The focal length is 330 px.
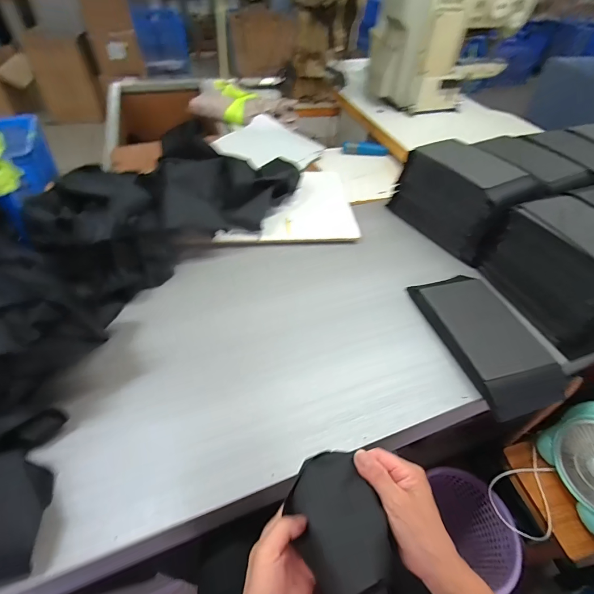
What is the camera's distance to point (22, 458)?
428 millimetres

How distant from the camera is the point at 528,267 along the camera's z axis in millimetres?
656

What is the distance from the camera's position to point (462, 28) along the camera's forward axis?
3.709ft

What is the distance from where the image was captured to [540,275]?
64.1cm

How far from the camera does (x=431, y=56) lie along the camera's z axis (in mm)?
1156

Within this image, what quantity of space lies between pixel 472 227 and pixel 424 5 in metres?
0.836

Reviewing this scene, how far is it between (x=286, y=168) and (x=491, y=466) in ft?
2.989

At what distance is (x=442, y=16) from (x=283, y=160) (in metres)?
0.780

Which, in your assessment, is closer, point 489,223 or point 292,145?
point 489,223

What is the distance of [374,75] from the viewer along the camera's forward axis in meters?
1.271

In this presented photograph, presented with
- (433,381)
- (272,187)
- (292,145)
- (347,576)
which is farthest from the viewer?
(292,145)

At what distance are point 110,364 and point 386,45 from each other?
1325 millimetres

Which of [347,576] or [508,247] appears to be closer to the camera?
[347,576]

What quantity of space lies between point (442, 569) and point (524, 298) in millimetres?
560

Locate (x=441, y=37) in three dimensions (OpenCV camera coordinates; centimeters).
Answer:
(48.9, -88.1, 112.5)

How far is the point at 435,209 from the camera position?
803mm

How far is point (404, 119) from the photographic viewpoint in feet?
4.189

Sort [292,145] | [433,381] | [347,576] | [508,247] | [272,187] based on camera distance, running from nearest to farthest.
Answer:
[347,576]
[508,247]
[272,187]
[433,381]
[292,145]

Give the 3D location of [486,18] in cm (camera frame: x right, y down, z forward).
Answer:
(67.5, -99.2, 118.2)

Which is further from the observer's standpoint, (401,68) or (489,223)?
(401,68)

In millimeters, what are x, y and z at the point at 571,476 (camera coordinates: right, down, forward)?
(607, 397, 735)

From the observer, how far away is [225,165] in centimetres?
76.2

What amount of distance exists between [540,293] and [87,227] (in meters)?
0.844
